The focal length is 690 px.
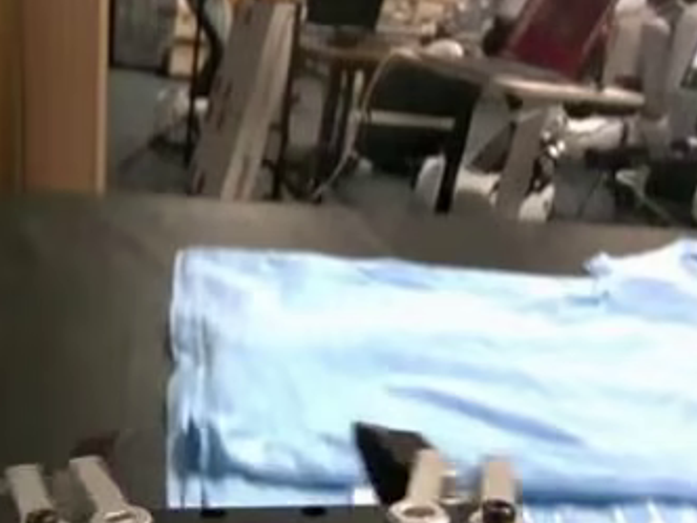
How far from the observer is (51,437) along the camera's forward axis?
257mm

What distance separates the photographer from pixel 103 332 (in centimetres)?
32.8

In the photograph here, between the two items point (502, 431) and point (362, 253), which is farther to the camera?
point (362, 253)

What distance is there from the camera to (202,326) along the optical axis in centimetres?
34.5

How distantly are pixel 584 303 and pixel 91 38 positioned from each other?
118.1cm

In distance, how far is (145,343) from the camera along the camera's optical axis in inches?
12.92

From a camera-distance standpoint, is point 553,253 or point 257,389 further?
point 553,253

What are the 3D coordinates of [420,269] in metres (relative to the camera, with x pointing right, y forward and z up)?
(0.043, 0.452, -0.006)

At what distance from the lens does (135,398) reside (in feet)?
0.95

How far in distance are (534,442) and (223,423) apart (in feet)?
0.46

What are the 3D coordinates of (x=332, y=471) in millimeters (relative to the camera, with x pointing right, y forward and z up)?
(-7, 271, -82)

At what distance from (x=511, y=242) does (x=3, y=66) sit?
1.64m

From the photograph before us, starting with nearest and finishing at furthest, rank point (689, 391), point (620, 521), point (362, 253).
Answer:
1. point (620, 521)
2. point (689, 391)
3. point (362, 253)

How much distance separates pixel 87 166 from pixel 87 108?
0.13 m

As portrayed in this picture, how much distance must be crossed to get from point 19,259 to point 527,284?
316 millimetres

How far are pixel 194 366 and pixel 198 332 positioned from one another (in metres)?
0.03

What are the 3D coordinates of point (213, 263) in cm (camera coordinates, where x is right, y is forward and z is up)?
(-8.1, 40.4, -0.1)

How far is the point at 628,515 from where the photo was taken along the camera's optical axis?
11.37 inches

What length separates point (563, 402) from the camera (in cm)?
35.2

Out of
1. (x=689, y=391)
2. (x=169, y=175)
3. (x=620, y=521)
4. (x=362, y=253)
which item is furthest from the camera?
(x=169, y=175)

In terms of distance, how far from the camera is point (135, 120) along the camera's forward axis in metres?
3.48

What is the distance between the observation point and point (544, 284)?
18.62 inches

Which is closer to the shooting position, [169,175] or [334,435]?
[334,435]
